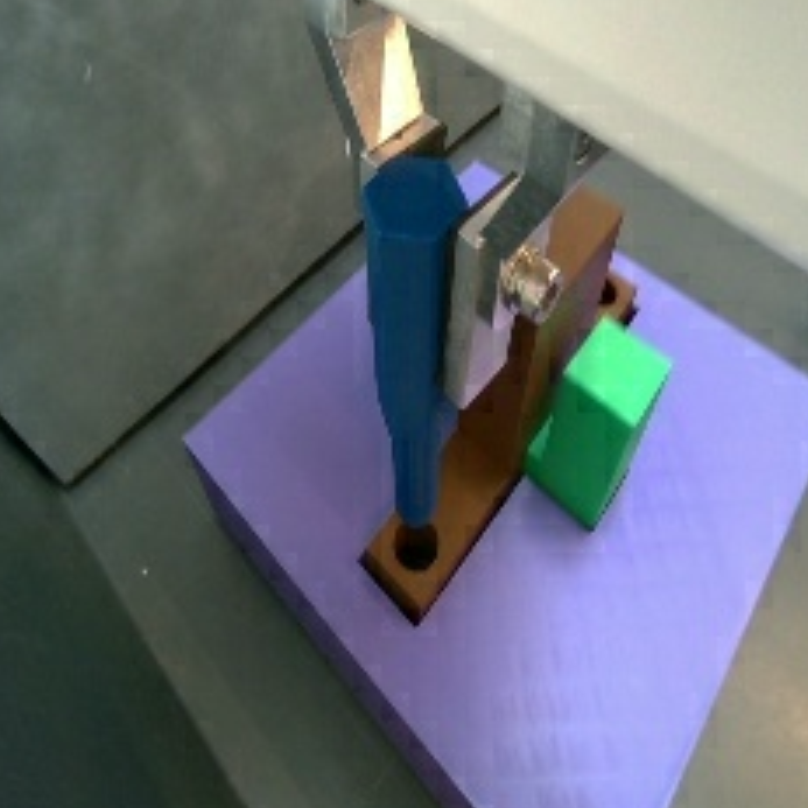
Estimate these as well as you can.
Prompt: Would the green block near (603,404) get closer to the centre if the camera's view shifted right?
Response: yes

Prompt: If x were measured rightward from the left edge, which of the lavender board near (557,701) and the image centre would have the higher x, the object or the centre?
Response: the object

